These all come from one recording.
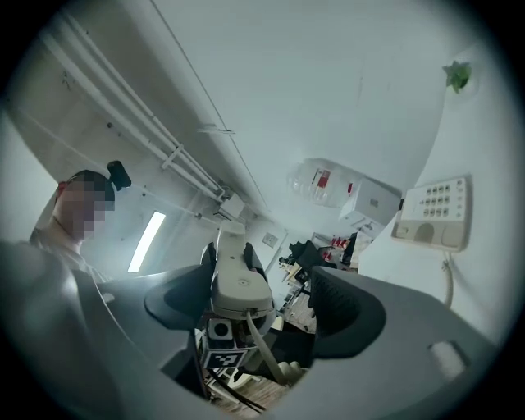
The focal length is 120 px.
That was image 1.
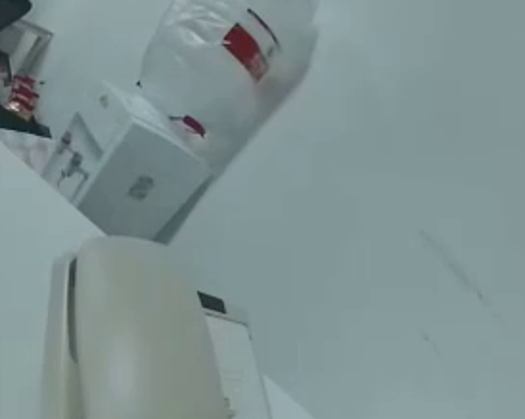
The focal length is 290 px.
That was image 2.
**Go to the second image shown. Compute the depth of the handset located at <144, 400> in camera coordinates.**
7 cm

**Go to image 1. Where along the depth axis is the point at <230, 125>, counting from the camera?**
106 cm

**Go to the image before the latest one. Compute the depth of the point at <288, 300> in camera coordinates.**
385 cm

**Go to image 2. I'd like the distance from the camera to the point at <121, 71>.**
116 cm

